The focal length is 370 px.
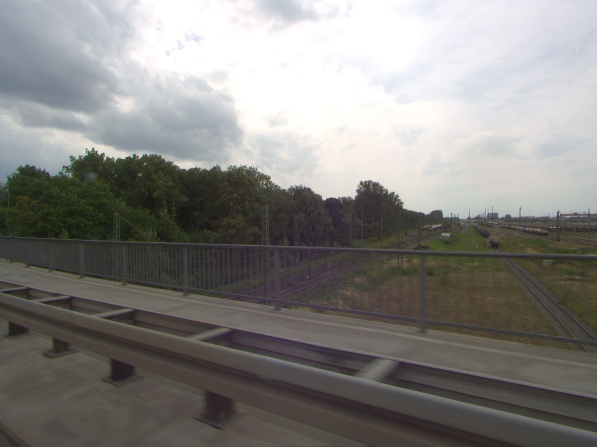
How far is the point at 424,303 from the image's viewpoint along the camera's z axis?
141ft

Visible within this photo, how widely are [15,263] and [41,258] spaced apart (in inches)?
98.3

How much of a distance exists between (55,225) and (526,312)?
192 feet

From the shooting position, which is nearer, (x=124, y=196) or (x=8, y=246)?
(x=8, y=246)

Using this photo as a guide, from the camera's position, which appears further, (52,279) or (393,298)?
(393,298)

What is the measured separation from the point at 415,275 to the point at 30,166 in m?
83.0

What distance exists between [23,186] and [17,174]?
646 centimetres

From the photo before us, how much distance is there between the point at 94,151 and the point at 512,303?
7425cm

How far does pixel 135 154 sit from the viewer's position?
81.8m

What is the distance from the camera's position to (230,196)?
7707 cm

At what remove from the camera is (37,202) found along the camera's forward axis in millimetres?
54293

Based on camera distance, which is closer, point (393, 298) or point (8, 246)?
point (8, 246)

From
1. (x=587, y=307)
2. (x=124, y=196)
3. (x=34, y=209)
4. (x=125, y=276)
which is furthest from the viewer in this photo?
(x=124, y=196)

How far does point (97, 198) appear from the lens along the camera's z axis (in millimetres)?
60731

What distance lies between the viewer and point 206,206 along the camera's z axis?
8038 centimetres

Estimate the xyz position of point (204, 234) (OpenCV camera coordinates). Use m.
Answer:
(-18.54, 2.11, 73.58)

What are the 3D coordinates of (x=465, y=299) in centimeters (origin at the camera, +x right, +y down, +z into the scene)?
(2073, 912, 4419)

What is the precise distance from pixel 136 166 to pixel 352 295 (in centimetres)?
5580

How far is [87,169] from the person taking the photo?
71.2 m

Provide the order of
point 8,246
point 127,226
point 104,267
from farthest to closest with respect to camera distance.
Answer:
point 127,226
point 8,246
point 104,267

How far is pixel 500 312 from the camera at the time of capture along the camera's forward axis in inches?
1478

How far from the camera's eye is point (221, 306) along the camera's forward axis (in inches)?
1757

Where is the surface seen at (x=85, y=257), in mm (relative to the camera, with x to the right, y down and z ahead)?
(-5714, 895, 10177)
